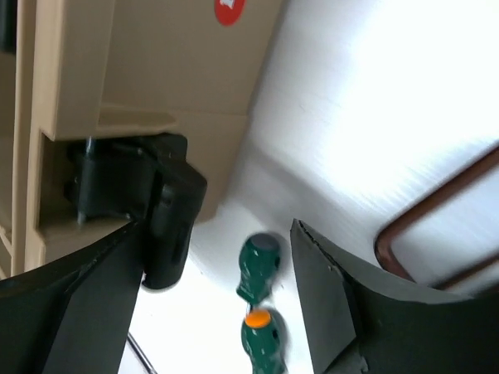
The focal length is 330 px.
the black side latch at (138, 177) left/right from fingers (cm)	4.0 to the left
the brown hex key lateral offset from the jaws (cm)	14.4 to the right
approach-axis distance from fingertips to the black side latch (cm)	2.4
